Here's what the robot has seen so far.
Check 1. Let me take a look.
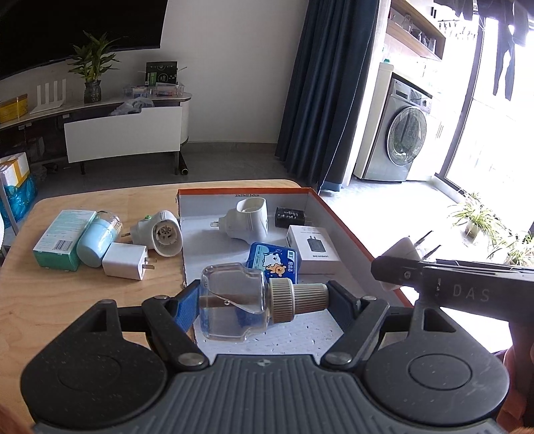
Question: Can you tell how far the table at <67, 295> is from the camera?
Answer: It's roughly 0.22 meters from the lens.

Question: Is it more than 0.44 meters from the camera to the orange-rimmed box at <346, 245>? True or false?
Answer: false

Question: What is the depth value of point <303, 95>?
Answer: It's roughly 1.33 meters from the lens.

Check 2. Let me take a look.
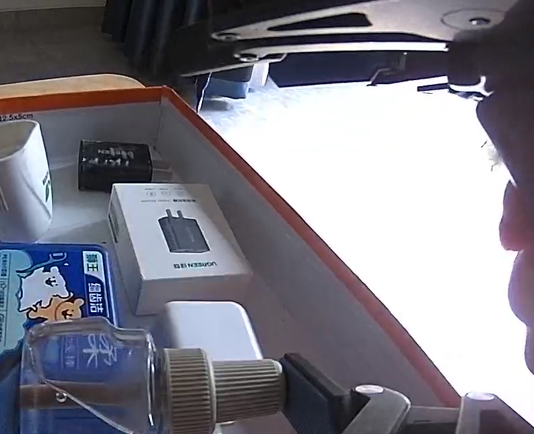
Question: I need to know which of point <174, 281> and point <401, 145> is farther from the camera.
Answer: Point <401, 145> sits farther back.

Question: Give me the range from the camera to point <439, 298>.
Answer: Roughly 1.05 meters.

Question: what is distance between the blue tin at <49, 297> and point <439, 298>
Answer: That's roughly 0.99 meters.

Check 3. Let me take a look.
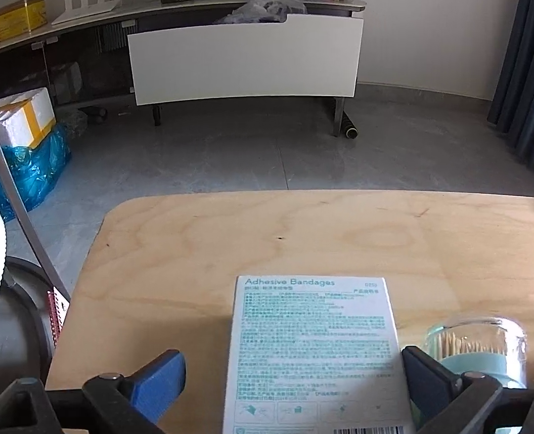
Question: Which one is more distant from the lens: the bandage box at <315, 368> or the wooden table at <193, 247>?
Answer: The wooden table is deeper.

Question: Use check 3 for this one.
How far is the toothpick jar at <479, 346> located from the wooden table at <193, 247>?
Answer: Around 0.17 meters, point to point.

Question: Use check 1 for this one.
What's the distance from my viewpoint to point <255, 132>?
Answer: Approximately 1.69 meters.

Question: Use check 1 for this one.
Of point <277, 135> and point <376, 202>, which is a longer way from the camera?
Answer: The farther one is point <277, 135>.

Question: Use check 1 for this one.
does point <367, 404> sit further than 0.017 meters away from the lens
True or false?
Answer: true

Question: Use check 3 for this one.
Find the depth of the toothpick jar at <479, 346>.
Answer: About 0.12 meters from the camera.

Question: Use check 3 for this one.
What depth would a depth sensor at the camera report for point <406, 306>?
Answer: Maybe 0.19 meters.

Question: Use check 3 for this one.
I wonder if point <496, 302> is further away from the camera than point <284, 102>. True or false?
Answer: false

